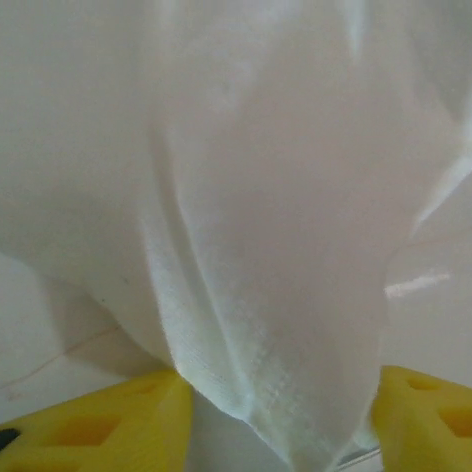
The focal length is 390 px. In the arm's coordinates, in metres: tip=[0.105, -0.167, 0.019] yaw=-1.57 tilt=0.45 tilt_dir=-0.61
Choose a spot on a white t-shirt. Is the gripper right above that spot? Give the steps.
White t-shirt: pixel (275, 300)
Spot straight below the gripper: (282, 385)
Error right in the picture ≈ -0.002 m
Error up in the picture ≈ 0.021 m
Picture right, in the arm's axes = (cos(yaw), sin(yaw)) = (cos(-1.57), sin(-1.57)) = (0.001, -1.000)
Picture up, in the arm's axes = (-sin(yaw), cos(yaw)) = (1.000, 0.001)
Move = error right * picture right + error up * picture up = -0.002 * (0.001, -1.000) + 0.021 * (1.000, 0.001) = (0.021, 0.002) m
Goal = tip + move = (0.105, -0.167) + (0.021, 0.002) = (0.126, -0.165) m
Length of the move = sqrt(0.021^2 + 0.002^2) = 0.021 m
Lined up (within 0.02 m)? 0.021 >= 0.02, so no
